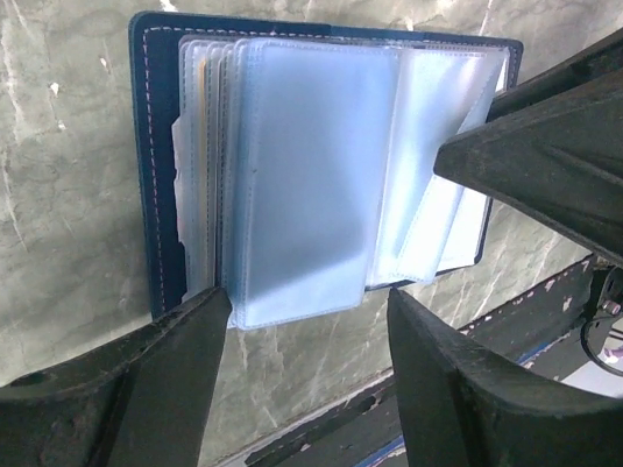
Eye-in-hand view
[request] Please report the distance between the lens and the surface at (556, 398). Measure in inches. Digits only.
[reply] 2.4
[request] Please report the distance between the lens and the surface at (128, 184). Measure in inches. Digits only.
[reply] 5.2
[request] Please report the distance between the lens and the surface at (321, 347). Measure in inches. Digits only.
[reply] 8.0
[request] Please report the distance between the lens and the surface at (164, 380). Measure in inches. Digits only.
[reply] 3.6
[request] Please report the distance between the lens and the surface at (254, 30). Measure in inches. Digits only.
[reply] 5.2
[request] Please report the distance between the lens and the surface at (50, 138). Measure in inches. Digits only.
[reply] 4.7
